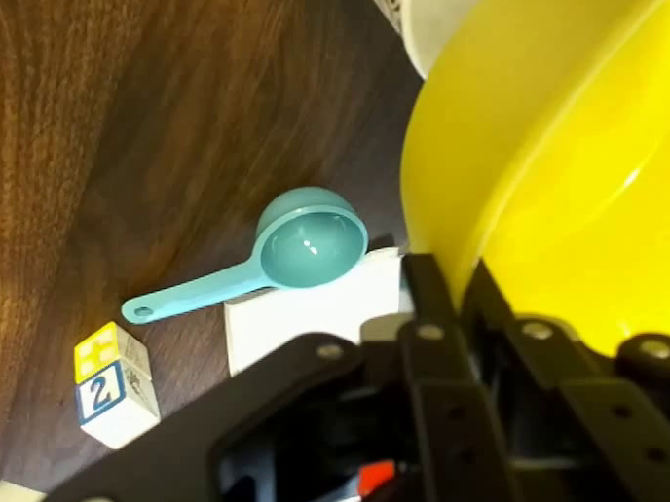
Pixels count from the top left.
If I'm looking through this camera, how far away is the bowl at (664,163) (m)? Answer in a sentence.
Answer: The camera sees the bowl at (664,163) at a depth of 0.246 m.
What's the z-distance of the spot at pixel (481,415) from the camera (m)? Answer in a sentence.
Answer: Relative to the camera, the spot at pixel (481,415) sits at a depth of 0.097 m.
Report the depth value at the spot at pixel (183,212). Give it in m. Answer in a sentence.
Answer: The spot at pixel (183,212) lies at roughly 0.382 m from the camera.
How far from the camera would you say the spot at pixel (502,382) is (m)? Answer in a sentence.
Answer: From the lens, the spot at pixel (502,382) is about 0.129 m away.
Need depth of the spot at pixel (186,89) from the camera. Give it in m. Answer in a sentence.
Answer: The spot at pixel (186,89) has a depth from the camera of 0.336 m.
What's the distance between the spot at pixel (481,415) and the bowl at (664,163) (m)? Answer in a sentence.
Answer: From the spot at pixel (481,415) to the bowl at (664,163) it is 0.182 m.
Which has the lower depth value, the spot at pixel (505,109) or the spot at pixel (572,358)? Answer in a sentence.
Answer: Of the spot at pixel (505,109) and the spot at pixel (572,358), nearest the camera position is the spot at pixel (572,358).
